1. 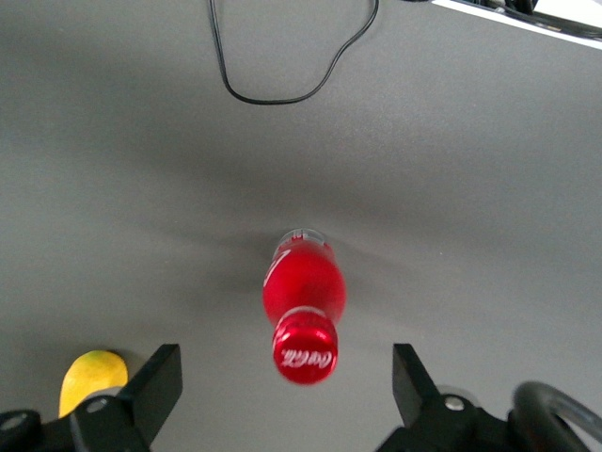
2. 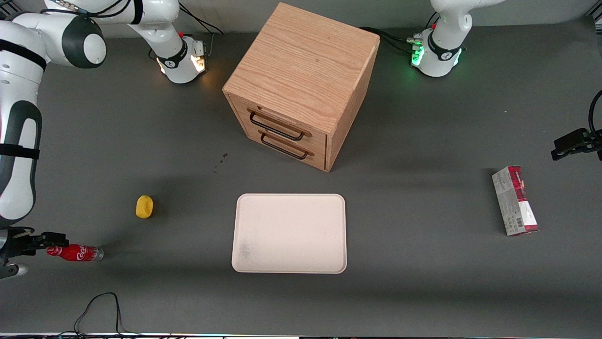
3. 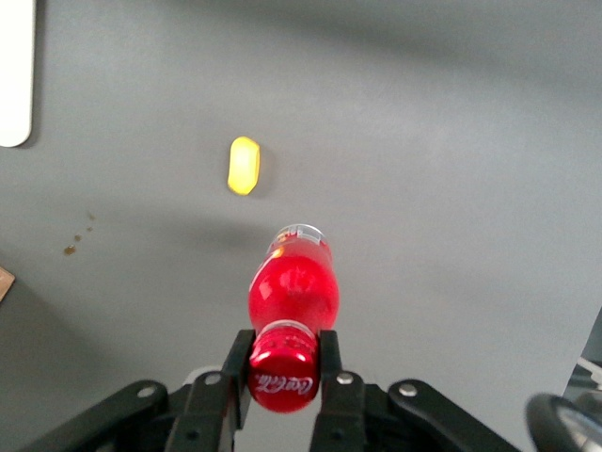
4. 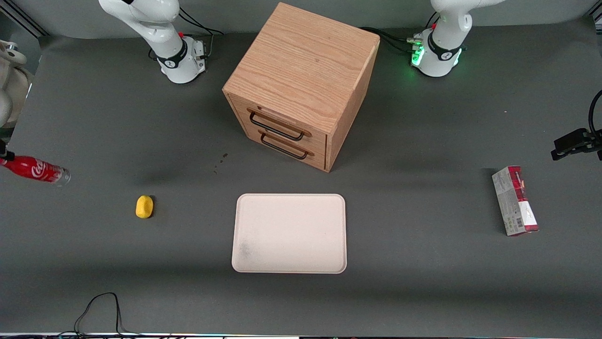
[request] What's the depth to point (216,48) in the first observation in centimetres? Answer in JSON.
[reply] {"result_cm": 29.6}
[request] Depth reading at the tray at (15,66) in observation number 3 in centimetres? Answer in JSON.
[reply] {"result_cm": 52.2}
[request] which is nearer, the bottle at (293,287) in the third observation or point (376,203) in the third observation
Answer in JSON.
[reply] {"result": "bottle at (293,287) in the third observation"}
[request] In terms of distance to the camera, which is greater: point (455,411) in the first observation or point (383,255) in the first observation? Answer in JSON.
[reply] {"result": "point (383,255) in the first observation"}
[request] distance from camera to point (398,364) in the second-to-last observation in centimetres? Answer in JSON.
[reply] {"result_cm": 62.5}
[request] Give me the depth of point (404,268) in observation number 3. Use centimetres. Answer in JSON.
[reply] {"result_cm": 58.4}
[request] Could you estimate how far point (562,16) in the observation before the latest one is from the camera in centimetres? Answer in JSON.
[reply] {"result_cm": 49.6}
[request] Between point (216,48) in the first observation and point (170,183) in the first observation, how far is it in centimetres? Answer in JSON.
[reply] {"result_cm": 11.8}
